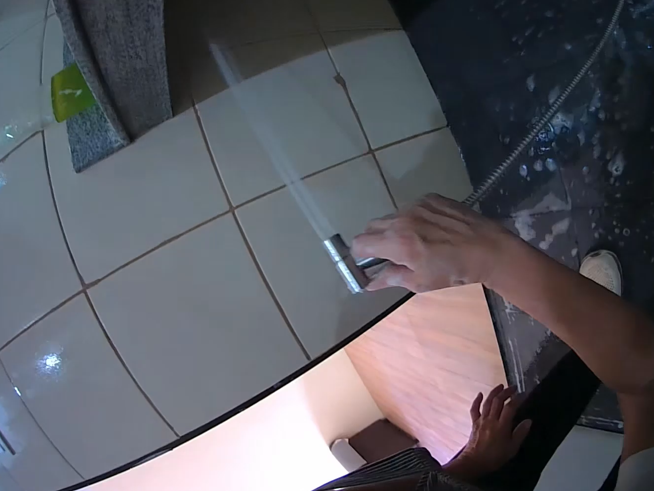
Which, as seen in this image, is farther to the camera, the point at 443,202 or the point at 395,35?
the point at 395,35

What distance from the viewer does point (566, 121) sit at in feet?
1.398

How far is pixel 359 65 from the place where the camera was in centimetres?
59.1

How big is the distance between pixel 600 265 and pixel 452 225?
0.517 metres

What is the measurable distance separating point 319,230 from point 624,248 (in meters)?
0.623

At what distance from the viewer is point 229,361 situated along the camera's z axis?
53.9cm

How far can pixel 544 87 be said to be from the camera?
43.0 centimetres

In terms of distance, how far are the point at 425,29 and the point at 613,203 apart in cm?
60.8

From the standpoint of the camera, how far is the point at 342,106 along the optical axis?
1.869 ft

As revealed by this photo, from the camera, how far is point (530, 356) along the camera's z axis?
80.5 cm

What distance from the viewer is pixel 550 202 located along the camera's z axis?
541mm

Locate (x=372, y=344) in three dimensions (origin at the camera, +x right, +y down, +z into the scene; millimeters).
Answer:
(266, 606, 1776)

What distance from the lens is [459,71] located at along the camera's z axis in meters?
0.585

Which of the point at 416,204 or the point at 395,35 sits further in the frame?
the point at 395,35

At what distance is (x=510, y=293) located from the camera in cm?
21.0

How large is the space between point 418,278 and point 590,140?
51.2 cm

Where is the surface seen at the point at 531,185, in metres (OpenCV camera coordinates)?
(0.460, -0.136, 0.570)

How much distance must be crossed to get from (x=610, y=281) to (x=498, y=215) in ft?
1.097

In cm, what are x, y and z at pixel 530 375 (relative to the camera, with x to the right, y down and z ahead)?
(69.1, 47.1, 82.2)

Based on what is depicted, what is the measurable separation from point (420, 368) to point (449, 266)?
54.96 inches
